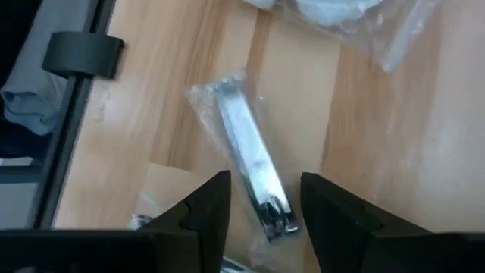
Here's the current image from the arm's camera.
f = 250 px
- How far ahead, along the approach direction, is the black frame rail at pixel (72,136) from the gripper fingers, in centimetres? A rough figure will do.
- Around 4cm.
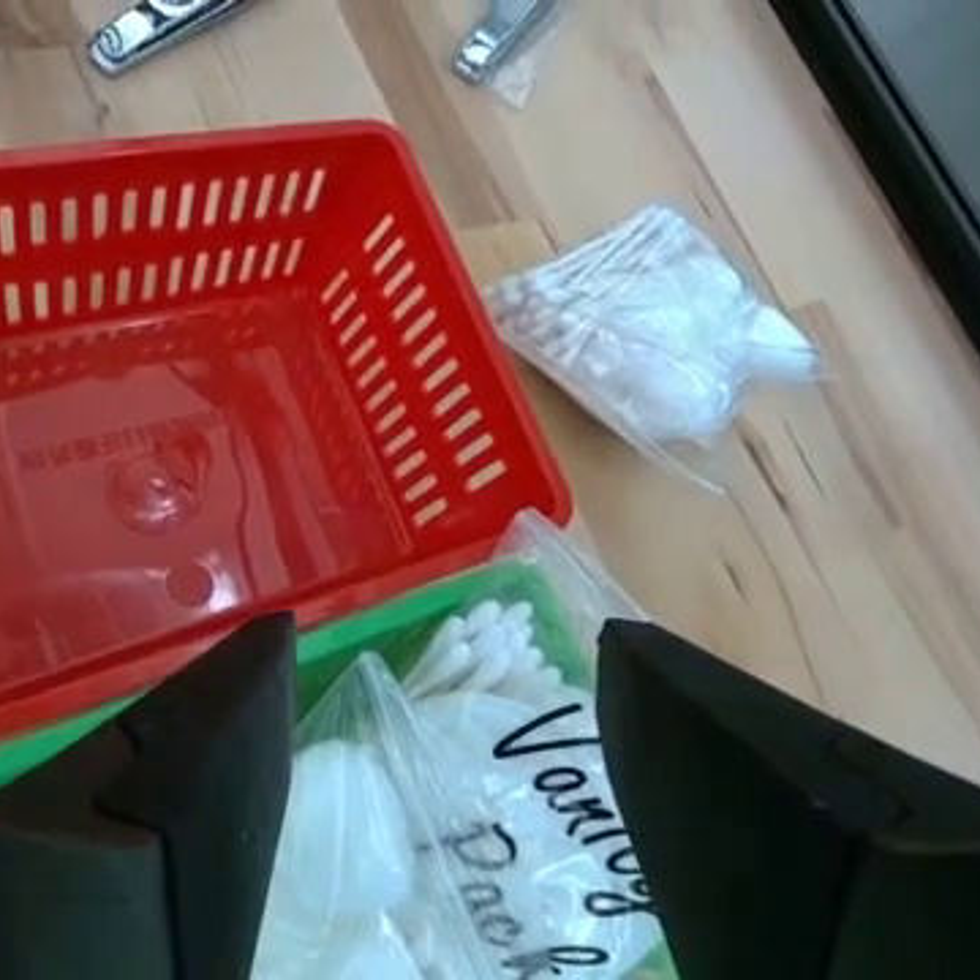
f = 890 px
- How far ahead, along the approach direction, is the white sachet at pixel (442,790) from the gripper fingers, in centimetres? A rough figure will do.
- Around 4cm.
